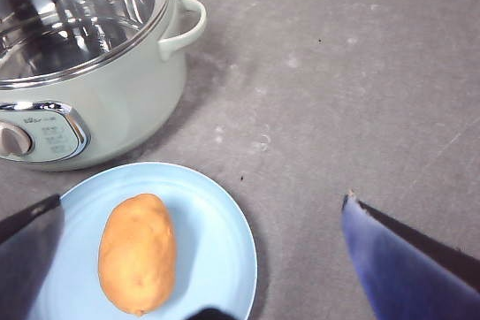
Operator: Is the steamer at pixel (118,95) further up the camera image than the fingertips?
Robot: Yes.
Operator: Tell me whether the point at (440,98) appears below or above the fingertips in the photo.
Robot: Above.
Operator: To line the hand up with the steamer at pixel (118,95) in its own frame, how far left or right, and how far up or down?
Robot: Left by 7.5cm, down by 2.7cm.
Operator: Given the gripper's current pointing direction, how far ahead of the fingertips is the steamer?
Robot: 22.4cm.
